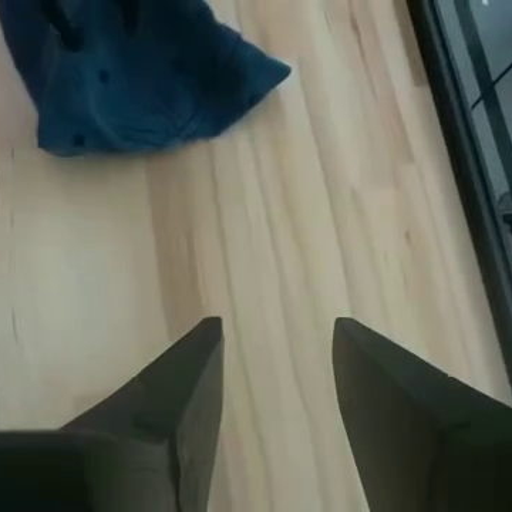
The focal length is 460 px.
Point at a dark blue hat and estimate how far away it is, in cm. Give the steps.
Position in the image: (144, 77)
Opposite edges: (23, 78), (285, 78)
Apparent span = 285 - 23 = 262 px
Real span ≈ 19.3 cm
Depth = focal length * real span / apparent span = 460 * 19.3 / 262 = 33.9 cm
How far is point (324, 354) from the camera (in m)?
0.35
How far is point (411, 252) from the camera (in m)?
0.39
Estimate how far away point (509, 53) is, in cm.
172.1
